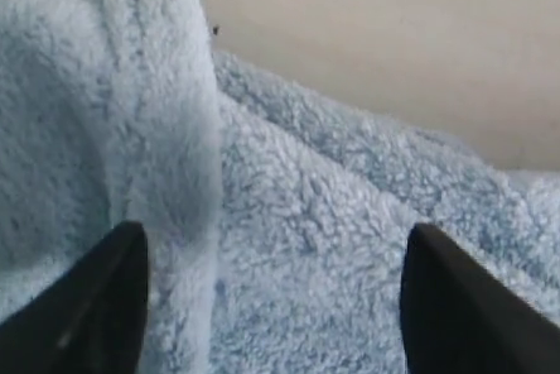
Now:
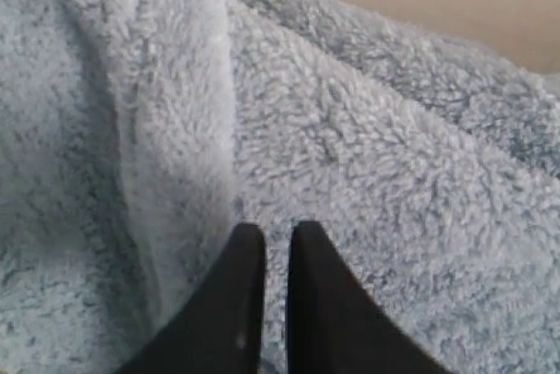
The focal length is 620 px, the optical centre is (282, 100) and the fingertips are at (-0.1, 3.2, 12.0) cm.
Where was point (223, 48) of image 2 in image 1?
[214, 146]
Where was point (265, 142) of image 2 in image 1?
[249, 231]
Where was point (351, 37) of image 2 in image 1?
[332, 132]
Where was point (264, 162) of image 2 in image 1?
[247, 250]
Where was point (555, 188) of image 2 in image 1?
[520, 280]
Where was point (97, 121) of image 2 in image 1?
[91, 211]
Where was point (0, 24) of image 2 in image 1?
[8, 120]
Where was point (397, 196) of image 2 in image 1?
[372, 286]
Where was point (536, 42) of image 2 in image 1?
[505, 134]
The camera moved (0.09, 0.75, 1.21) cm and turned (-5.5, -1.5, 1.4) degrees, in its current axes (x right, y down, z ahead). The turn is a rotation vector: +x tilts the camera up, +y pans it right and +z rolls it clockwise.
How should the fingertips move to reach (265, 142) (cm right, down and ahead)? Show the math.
In image 1: (249, 231)
Lens distortion: small
Without the rotation = (249, 231) rotated by (5.5, 1.5, -1.4) degrees = (268, 170)
Shift in y = 170 - 142 = 28 px
Pixels from centre = 170 - 100 = 70 px
Depth = (focal length * move down - pixels from centre * move ahead) / shift = (620 * 0.75 - 70 * 1.21) / 28 = (465 - 84.7) / 28 = 380.3 / 28 = 13.6 cm
Right of the camera = (x - centre x) * depth / focal length = (265 - 282) * 13.6 / 620 = -0.4 cm
Down from the camera = (y - centre y) * depth / focal length = (142 - 100) * 13.6 / 620 = 0.9 cm
Offset = (right, down, depth) - fingertips = (-0.4, 0.9, 13.6) - (-0.1, 3.2, 12.0) = (-0.3, -2.3, 1.6) cm
If I closed now, would that point be between the fingertips? no
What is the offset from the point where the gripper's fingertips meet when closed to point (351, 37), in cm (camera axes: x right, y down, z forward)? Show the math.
In image 1: (332, 132)
Lens distortion: small
Without the rotation = (332, 132) rotated by (5.5, 1.5, -1.4) degrees = (348, 71)
Shift in y = 71 - 37 = 34 px
Pixels from centre = 71 - 100 = -29 px
Depth = (focal length * move down - pixels from centre * move ahead) / shift = (620 * 0.75 - (-29) * 1.21) / 34 = (465 - (-35.09)) / 34 = 500.09 / 34 = 14.7 cm
Right of the camera = (x - centre x) * depth / focal length = (351 - 282) * 14.7 / 620 = 1.6 cm
Down from the camera = (y - centre y) * depth / focal length = (37 - 100) * 14.7 / 620 = -1.5 cm
Offset = (right, down, depth) - fingertips = (1.6, -1.5, 14.7) - (-0.1, 3.2, 12.0) = (1.7, -4.7, 2.7) cm
If I closed now, would that point be between the fingertips? no
